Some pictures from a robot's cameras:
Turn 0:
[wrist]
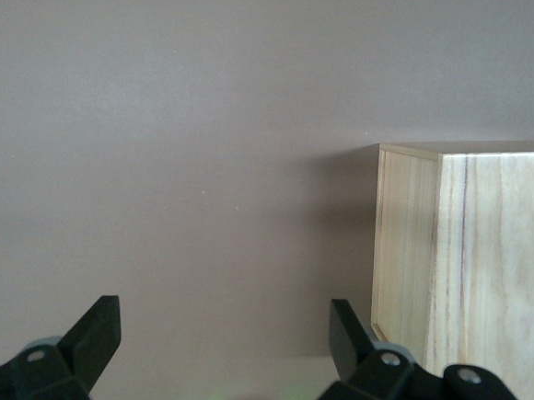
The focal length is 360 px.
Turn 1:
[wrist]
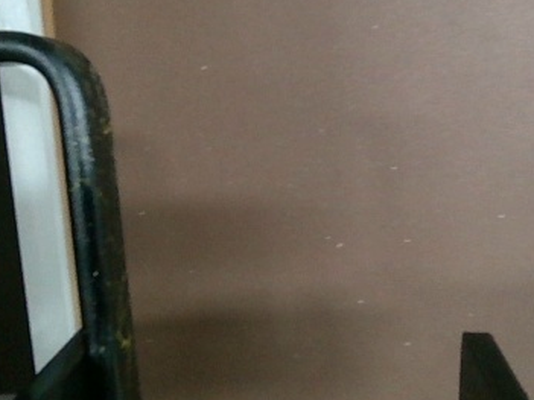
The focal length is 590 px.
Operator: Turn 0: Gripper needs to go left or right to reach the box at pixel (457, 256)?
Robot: To line up with the box at pixel (457, 256), the gripper must shift right.
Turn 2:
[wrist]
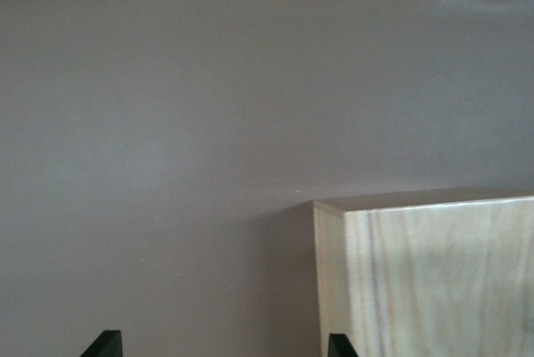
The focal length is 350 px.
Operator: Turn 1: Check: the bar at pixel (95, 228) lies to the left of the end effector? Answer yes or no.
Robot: Yes.
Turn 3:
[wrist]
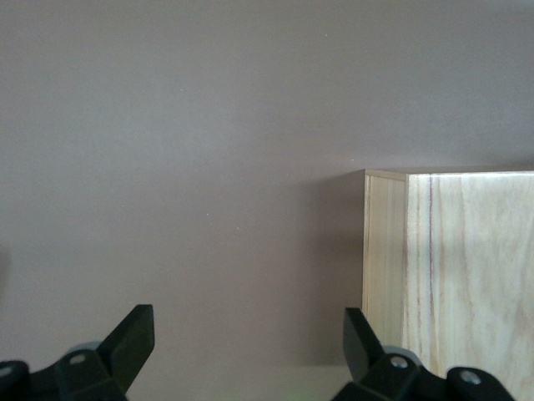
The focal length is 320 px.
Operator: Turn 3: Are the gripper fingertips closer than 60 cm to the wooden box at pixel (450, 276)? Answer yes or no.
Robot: Yes.
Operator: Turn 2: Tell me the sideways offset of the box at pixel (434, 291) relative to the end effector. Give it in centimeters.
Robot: The left/right displacement of the box at pixel (434, 291) relative to the tool tip is 23.0 cm right.
